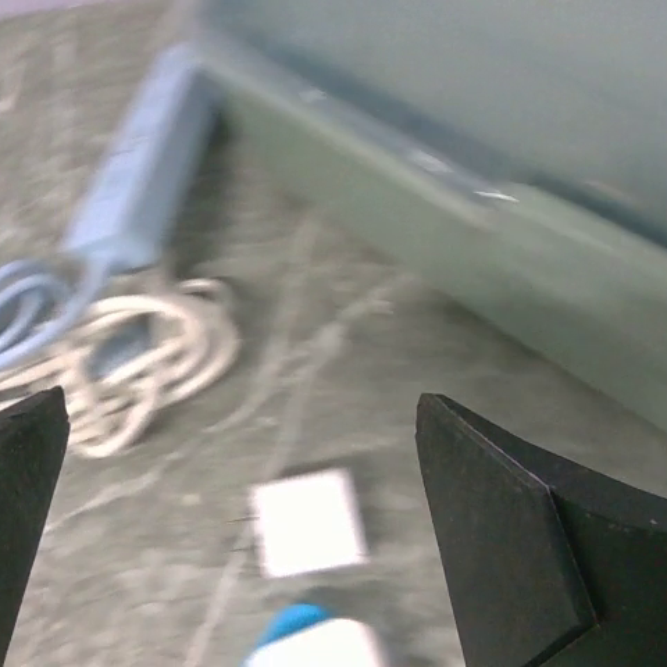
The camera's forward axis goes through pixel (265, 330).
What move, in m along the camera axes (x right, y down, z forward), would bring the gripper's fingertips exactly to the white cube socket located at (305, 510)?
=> 0.023, 0.061, 0.116
